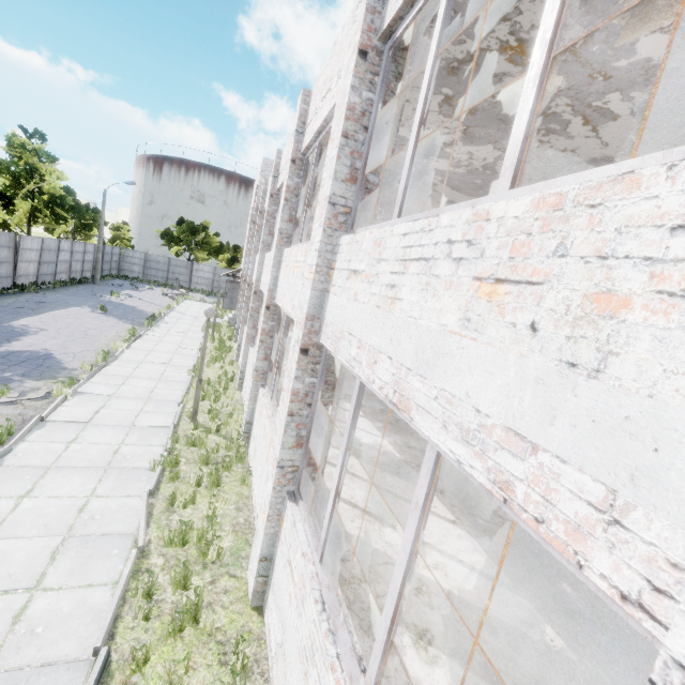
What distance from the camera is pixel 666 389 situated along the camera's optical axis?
0.97 metres

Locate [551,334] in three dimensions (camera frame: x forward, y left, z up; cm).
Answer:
(133, -81, 3)

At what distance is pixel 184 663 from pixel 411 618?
2819 mm

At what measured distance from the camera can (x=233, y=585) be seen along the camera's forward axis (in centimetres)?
531

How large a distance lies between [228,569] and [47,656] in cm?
224

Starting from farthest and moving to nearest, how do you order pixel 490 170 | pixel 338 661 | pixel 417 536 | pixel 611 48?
pixel 490 170 > pixel 611 48 > pixel 338 661 > pixel 417 536

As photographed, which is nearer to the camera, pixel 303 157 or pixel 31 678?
pixel 31 678

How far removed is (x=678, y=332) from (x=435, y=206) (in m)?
11.1

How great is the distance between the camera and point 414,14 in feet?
10.8

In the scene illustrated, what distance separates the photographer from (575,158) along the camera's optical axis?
6.17 m

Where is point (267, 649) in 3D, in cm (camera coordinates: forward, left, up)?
(452, 100, -405)

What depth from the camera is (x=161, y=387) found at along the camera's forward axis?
1218 cm

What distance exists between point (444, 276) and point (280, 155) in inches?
475

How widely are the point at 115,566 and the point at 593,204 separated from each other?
23.2ft

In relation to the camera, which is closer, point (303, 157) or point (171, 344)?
point (303, 157)

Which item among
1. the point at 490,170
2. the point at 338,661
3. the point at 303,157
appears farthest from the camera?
the point at 303,157

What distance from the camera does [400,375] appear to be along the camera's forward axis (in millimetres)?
2342

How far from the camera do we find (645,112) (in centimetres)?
458

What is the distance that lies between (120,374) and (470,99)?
531 inches

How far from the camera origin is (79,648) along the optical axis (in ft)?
13.5

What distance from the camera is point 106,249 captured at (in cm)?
3941

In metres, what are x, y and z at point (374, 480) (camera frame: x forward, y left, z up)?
(6.88, -0.63, -2.76)
